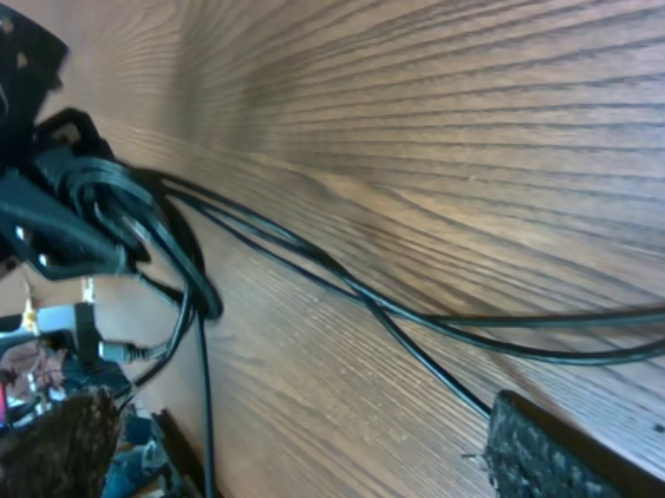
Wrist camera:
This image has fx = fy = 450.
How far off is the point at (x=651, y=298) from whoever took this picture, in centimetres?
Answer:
15.1
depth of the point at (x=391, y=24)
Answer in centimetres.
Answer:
21.5
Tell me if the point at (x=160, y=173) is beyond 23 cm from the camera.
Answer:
yes
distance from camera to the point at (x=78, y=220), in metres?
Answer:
0.190
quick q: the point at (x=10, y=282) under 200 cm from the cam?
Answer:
yes
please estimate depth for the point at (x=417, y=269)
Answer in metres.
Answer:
0.225
